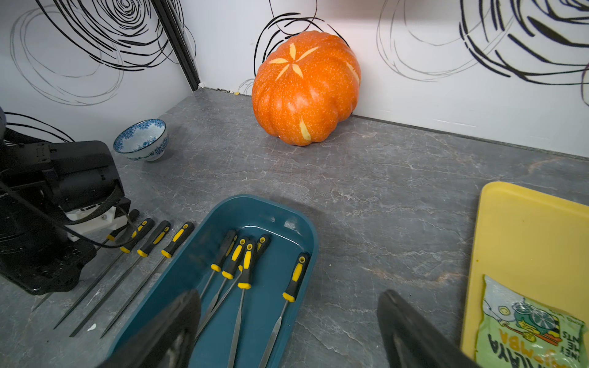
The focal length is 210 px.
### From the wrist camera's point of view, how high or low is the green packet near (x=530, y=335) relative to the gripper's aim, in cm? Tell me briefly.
Should be 14.2 cm down.

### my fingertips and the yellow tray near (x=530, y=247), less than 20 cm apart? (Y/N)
N.

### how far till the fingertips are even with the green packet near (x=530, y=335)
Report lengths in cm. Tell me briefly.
Still 6.6 cm.

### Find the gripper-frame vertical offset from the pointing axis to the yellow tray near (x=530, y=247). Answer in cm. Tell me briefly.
You'd move 10.5 cm down.

